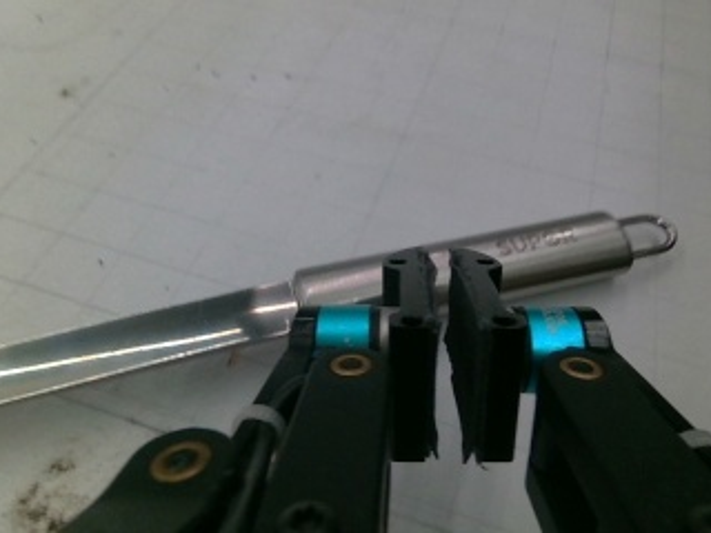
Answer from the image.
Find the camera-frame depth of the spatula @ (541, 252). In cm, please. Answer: 14.7 cm.
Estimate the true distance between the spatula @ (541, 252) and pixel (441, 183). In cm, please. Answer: 5.1 cm.
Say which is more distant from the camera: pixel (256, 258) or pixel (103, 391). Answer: Pixel (256, 258).
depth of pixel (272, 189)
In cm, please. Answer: 18.2 cm.
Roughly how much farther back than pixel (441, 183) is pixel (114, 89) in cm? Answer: 3.3 cm.
